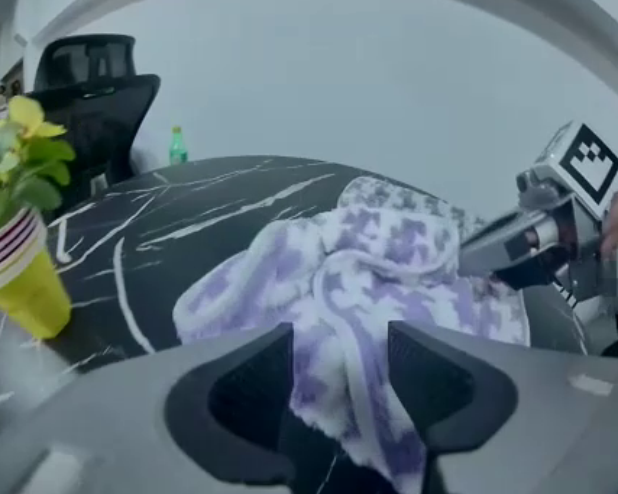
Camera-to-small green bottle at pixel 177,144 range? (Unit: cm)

About 60 centimeters from the camera.

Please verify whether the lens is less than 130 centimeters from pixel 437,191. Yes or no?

Yes.

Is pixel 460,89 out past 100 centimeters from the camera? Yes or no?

No.

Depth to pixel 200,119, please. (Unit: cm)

It's about 88 centimeters away.

